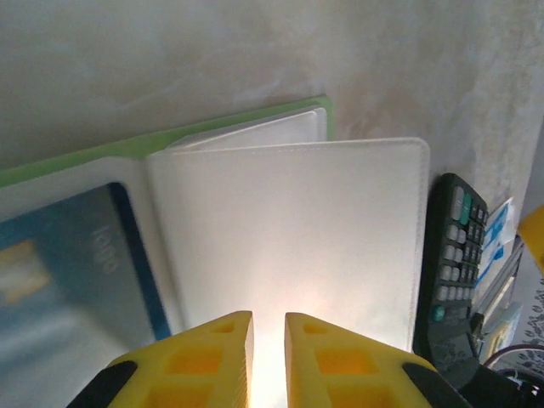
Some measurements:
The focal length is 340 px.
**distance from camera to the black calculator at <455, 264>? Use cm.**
~24.3 cm

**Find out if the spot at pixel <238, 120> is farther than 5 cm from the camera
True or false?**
True

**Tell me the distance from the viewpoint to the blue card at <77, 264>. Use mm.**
~78 mm

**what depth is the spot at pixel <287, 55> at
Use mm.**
~115 mm

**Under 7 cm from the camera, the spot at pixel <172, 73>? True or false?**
False

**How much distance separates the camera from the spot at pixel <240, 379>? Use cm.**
~6.1 cm

